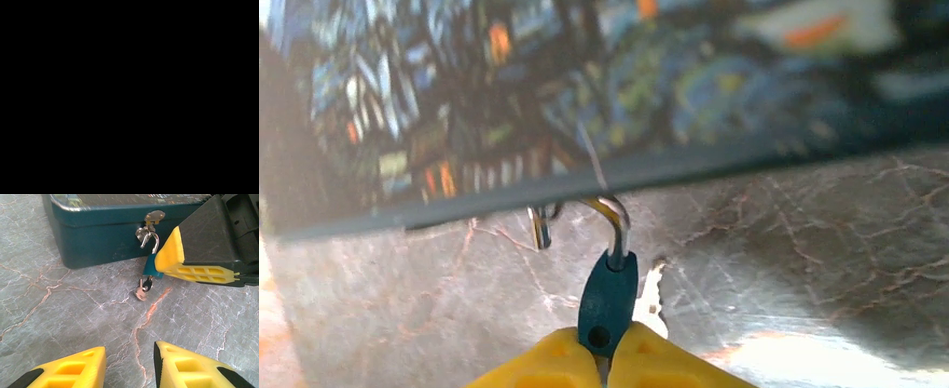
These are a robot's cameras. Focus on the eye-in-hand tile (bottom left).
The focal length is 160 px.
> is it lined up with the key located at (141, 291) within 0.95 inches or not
yes
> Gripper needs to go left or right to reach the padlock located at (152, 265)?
right
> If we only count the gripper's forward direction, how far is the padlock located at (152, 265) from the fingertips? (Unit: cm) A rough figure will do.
9 centimeters
